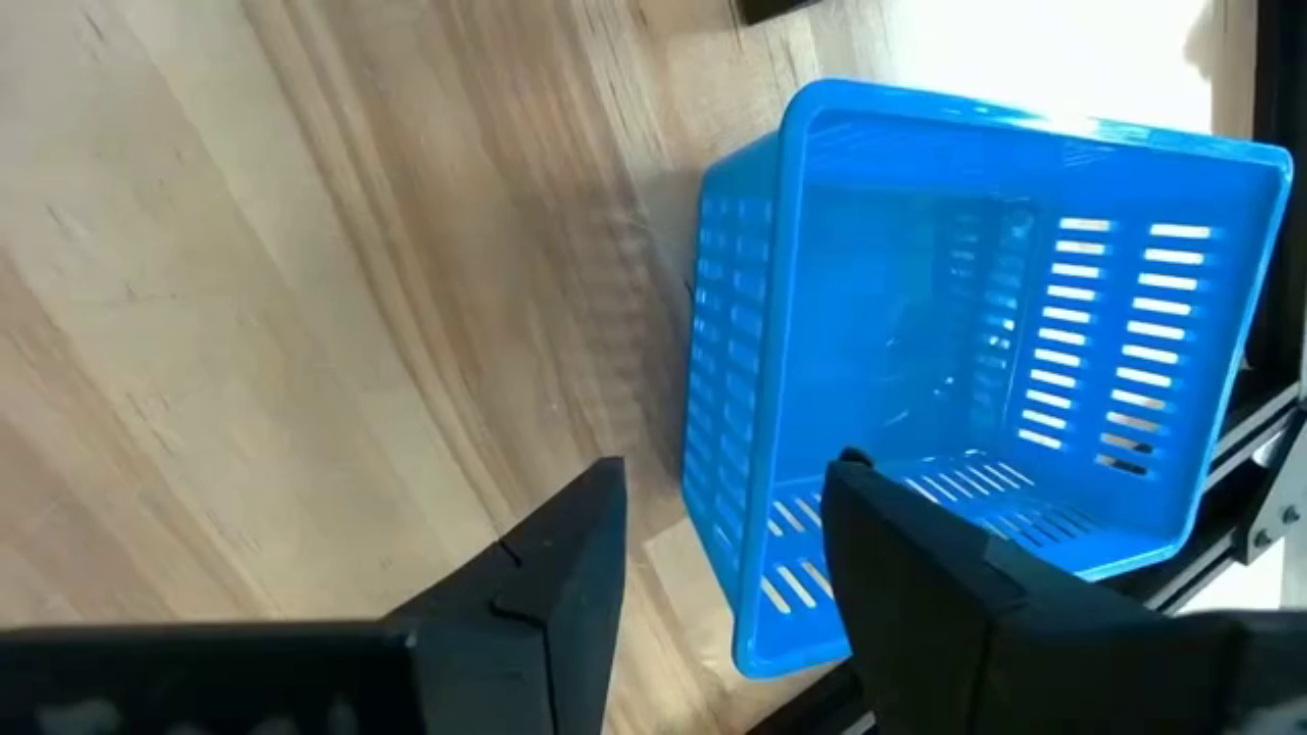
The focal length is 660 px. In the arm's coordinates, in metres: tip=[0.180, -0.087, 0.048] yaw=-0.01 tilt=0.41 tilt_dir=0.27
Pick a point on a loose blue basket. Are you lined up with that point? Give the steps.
Loose blue basket: at (983, 348)
Where the gripper would land: (605, 383)
Offset right in the image ≈ 0.130 m
Offset up in the image ≈ -0.002 m
Image right, in the arm's axes = (cos(yaw), sin(yaw)) = (cos(-0.01), sin(-0.01)) = (1.000, -0.010)
Image up, in the arm's axes = (-sin(yaw), cos(yaw)) = (0.010, 1.000)
Move = offset right · image right + offset up · image up = 0.130 · (1.000, -0.010) + (-0.002) · (0.010, 1.000) = (0.130, -0.003) m
Target = tip + move = (0.180, -0.087) + (0.130, -0.003) = (0.310, -0.090) m
Length of the move = √(0.130² + (-0.003)²) = 0.130 m
Lined up (within 0.02 m)? 0.130 ≥ 0.02, so no
